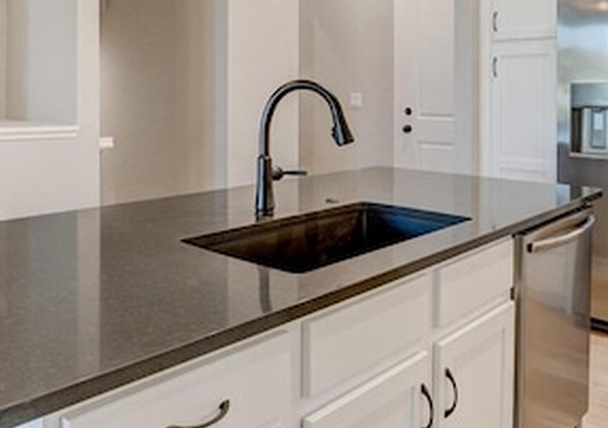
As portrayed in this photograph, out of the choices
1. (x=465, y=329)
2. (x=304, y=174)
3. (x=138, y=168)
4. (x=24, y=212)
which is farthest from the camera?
(x=138, y=168)

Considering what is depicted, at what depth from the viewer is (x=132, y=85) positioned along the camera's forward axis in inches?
192

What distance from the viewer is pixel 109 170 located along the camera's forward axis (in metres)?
5.19

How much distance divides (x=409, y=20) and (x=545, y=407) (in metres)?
3.34

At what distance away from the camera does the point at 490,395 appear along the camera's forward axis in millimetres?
1824

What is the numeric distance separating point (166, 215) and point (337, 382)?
2.49 feet

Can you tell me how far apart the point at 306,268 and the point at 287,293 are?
0.72 metres

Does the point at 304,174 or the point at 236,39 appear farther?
the point at 236,39

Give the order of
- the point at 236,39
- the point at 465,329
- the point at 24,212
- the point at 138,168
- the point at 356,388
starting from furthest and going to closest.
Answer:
the point at 138,168 → the point at 236,39 → the point at 24,212 → the point at 465,329 → the point at 356,388

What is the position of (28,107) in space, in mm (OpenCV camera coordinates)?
(-1564, -616, 3598)

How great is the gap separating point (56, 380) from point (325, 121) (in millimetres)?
4748

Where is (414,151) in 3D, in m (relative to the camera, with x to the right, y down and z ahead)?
(0.83, -0.49, 4.90)

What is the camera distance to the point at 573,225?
2147mm

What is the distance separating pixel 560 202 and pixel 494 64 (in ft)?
6.25

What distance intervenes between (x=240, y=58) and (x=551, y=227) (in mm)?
2507

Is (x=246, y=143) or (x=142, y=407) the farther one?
(x=246, y=143)

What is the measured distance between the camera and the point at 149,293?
117 centimetres

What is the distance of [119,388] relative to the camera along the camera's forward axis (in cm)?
90

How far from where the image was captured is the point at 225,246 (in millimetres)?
1640

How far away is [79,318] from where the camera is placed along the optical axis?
105 centimetres

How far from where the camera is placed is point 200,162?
4.24 m

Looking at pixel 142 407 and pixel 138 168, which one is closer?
pixel 142 407

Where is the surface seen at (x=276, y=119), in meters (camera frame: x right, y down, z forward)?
(-0.19, -0.66, 4.40)
